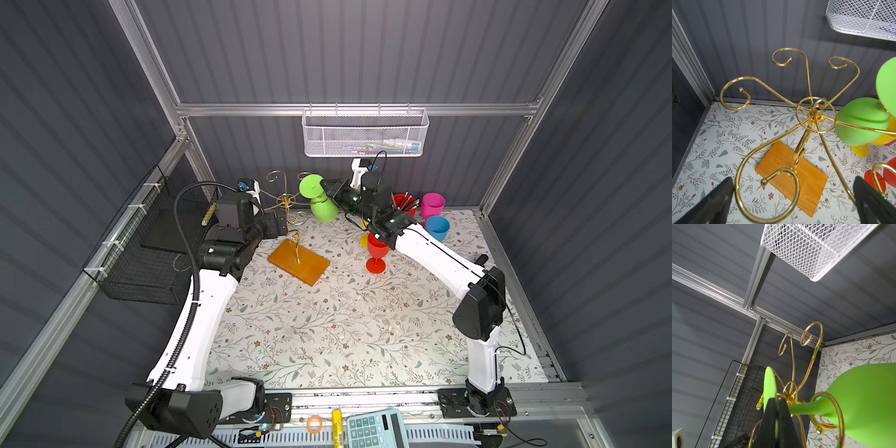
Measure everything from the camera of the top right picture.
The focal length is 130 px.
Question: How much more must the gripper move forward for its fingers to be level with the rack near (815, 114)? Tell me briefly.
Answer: 3.5 inches.

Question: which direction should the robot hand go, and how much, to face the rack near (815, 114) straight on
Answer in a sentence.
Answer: Adjust 1.3 inches right and 0.4 inches up.

